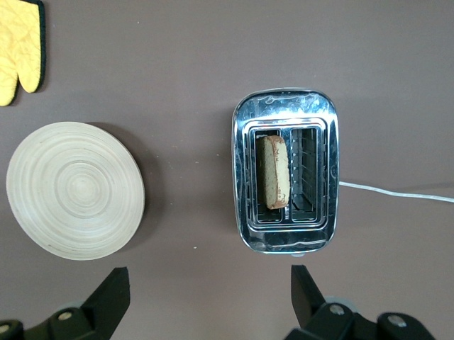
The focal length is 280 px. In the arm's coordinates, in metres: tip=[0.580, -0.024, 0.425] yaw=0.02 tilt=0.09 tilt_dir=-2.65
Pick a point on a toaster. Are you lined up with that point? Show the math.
Toaster: at (286, 106)
Where the gripper would land: (233, 185)
Error right in the image ≈ 0.074 m
Error up in the image ≈ 0.114 m
Image right, in the arm's axes = (cos(yaw), sin(yaw)) = (cos(0.02), sin(0.02)) = (1.000, 0.020)
Image up, in the arm's axes = (-sin(yaw), cos(yaw)) = (-0.020, 1.000)
Move = error right * image right + error up * image up = 0.074 * (1.000, 0.020) + 0.114 * (-0.020, 1.000) = (0.072, 0.115) m
New position = tip + move = (0.580, -0.024) + (0.072, 0.115) = (0.652, 0.091) m
Distance to move = sqrt(0.072^2 + 0.115^2) = 0.136 m
Lined up (within 0.02 m)? 0.136 >= 0.02, so no
